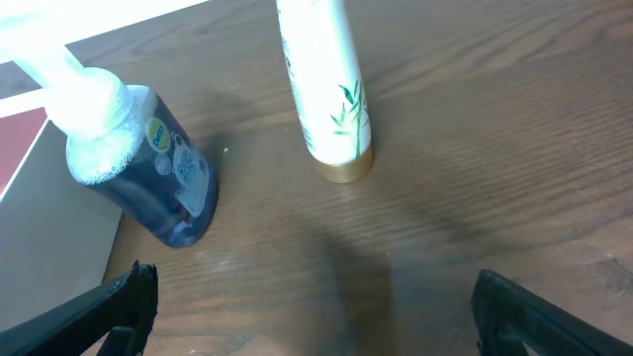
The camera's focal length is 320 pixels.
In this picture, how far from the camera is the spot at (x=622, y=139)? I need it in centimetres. 22.2 cm
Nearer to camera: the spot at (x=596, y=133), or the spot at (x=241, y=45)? the spot at (x=596, y=133)
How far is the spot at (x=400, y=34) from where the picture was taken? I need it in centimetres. 35.3 cm
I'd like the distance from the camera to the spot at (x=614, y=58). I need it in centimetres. 26.6 cm
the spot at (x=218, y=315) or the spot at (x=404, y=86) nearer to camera the spot at (x=218, y=315)
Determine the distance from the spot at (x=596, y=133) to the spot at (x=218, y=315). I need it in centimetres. 29.5 cm
